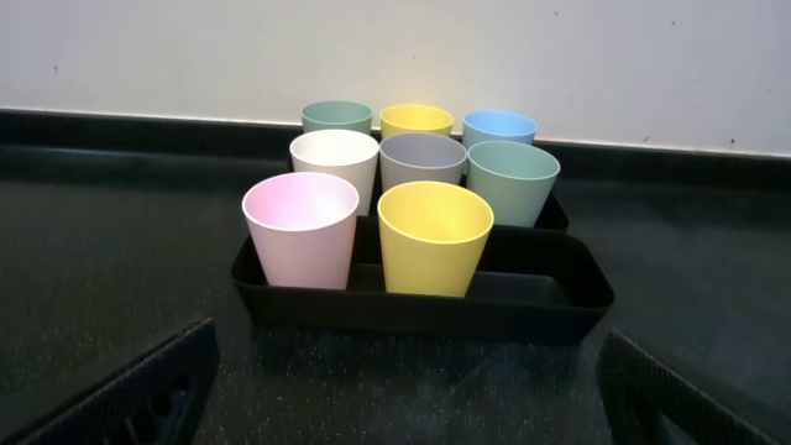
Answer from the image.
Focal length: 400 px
With two side-by-side cameras at this spot, which would have the bigger pixel offset between views: the pink cup at (300, 204) or the pale green cup at (336, 111)?
the pink cup
Sweeping your eyes across from the left edge, would the black tray at (550, 273) be seen after or before the midpoint?
after
If the pink cup at (300, 204) is going to bump into the yellow cup at (435, 215) by moving sideways, it has to move which way in the picture, left or right?
right
Sweeping your gaze from the left side of the picture, which of the yellow cup at (435, 215) or the pink cup at (300, 204) would you notice earlier?
the pink cup
